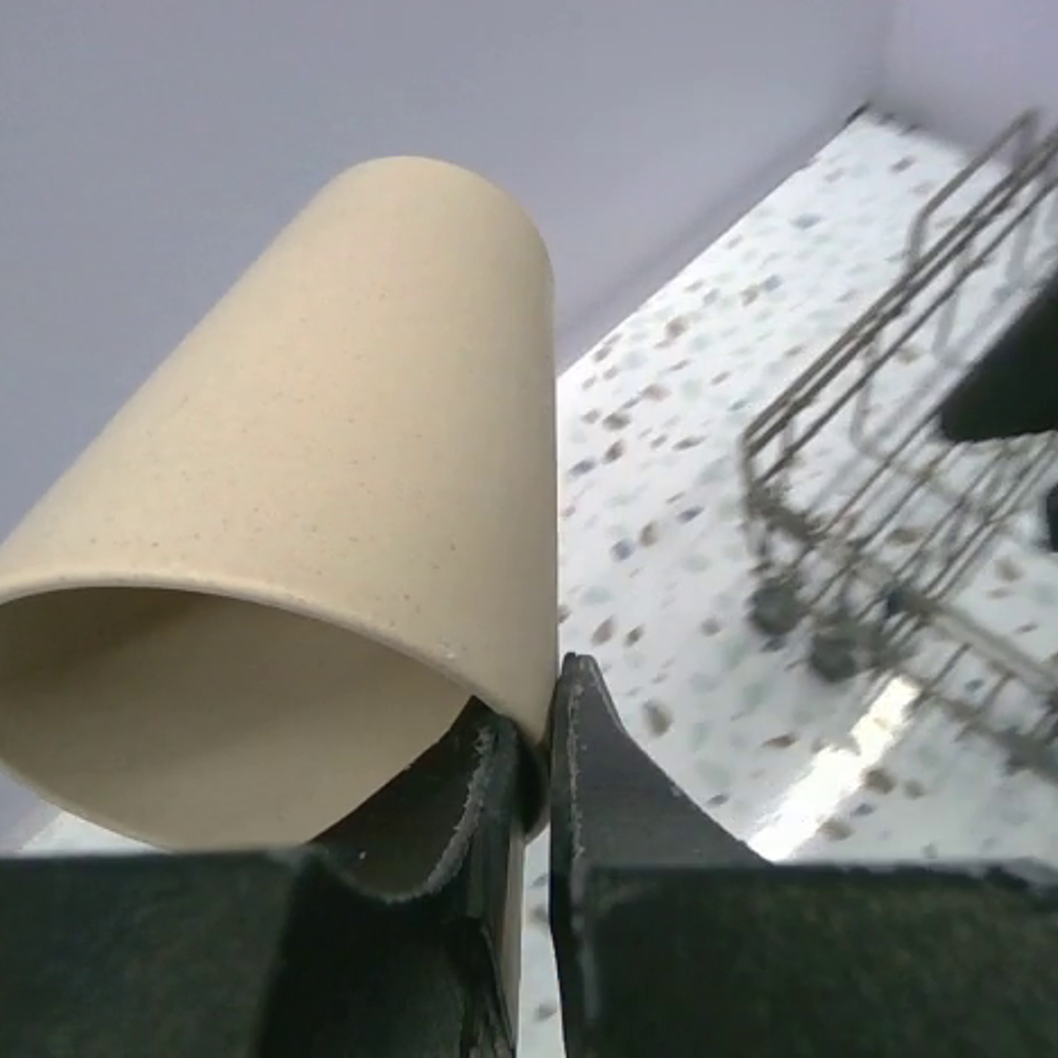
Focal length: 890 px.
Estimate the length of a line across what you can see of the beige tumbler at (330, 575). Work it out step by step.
Physical size ~ 11.7 cm
Edge pixels: (104, 823), (551, 333)
Apparent size = sqrt((551 - 104)**2 + (823 - 333)**2) = 663 px
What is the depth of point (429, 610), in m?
0.107
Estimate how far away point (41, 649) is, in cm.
13.2
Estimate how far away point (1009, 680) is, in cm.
55.2
